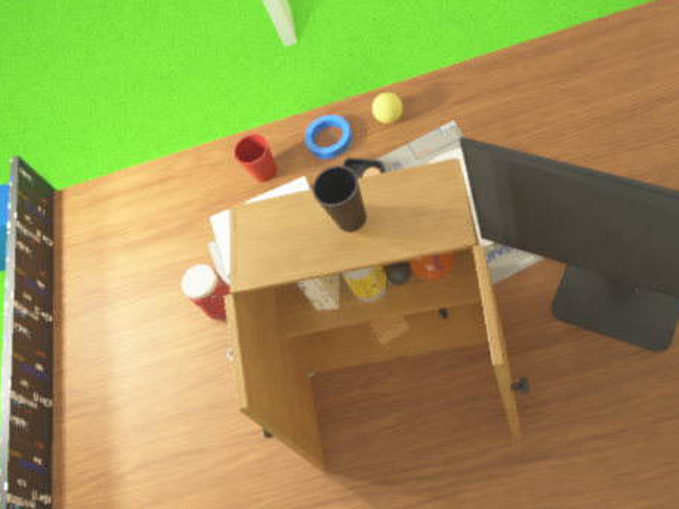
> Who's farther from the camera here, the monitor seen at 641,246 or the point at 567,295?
the point at 567,295
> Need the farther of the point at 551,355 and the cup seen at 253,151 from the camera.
the cup seen at 253,151
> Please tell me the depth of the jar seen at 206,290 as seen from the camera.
154 centimeters
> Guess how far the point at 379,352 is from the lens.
151 centimeters
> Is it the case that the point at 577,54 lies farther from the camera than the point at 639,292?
yes
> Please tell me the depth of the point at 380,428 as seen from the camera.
145 centimeters
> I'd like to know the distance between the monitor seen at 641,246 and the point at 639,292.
22 centimeters
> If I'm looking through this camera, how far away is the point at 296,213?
123 centimeters
